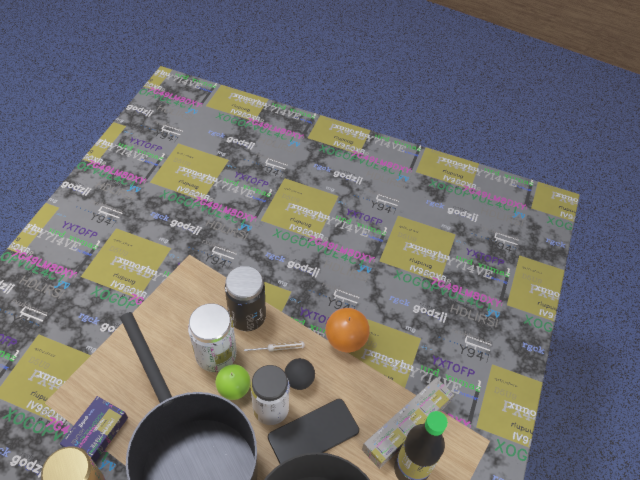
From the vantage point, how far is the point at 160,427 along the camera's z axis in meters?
1.093

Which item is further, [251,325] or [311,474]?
[251,325]

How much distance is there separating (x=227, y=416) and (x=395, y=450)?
0.957 ft

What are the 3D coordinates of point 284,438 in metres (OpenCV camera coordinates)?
(-0.062, 0.346, 1.127)

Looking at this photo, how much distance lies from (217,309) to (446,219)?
0.579 meters

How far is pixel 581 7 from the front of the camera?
2842 mm

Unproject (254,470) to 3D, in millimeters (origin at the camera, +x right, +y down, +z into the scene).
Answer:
(-101, 356, 1000)

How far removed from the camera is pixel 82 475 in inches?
38.51

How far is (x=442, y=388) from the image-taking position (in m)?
1.165

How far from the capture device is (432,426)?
922 millimetres

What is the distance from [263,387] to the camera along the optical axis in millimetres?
1060

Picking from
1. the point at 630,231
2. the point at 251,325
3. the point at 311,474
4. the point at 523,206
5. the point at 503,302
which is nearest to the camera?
the point at 311,474

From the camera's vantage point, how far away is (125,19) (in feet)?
9.822

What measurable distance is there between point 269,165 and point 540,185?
63.4 cm

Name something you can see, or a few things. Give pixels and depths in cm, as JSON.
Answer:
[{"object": "jar", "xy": [212, 337], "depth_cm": 109.9}]

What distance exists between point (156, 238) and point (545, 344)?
0.823 metres

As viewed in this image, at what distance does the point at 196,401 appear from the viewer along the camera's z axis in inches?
42.51

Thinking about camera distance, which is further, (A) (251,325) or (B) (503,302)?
(B) (503,302)
